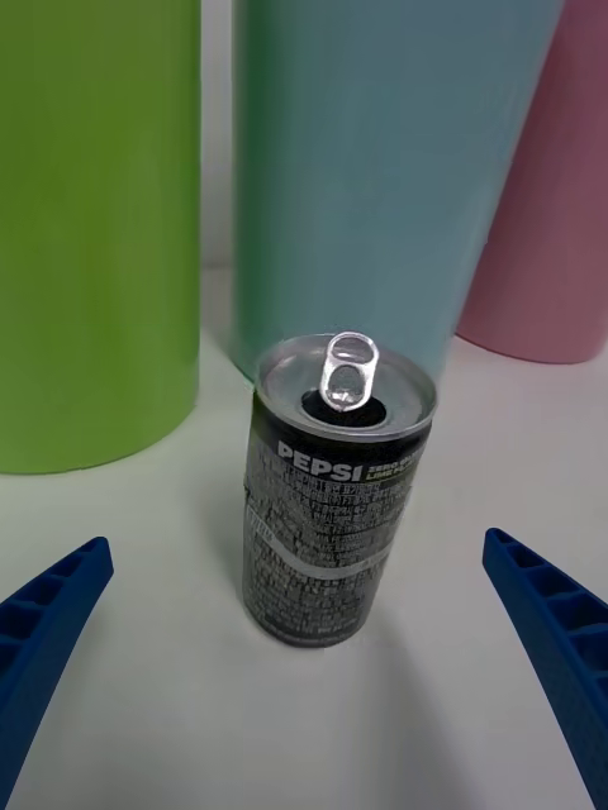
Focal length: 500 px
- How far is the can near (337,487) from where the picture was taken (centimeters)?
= 13.0
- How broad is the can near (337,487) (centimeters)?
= 5.0
